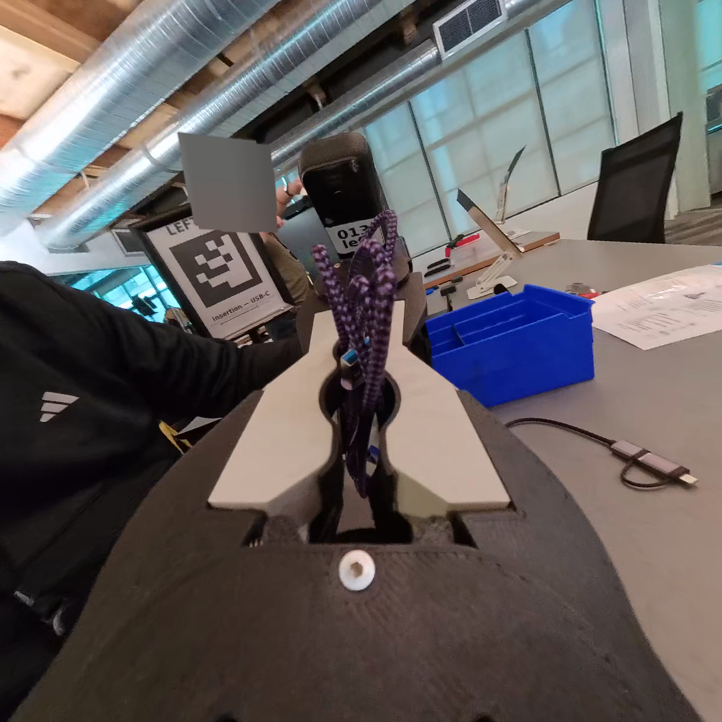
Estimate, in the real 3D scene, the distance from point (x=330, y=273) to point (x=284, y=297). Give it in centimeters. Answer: 75.1 centimeters
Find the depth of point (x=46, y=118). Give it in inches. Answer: 96.3 inches
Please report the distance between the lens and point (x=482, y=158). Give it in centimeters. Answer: 436.3 centimeters
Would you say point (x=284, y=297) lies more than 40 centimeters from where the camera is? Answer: yes
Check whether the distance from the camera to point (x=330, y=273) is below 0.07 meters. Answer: no
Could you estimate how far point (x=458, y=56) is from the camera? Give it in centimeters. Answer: 346.3 centimeters
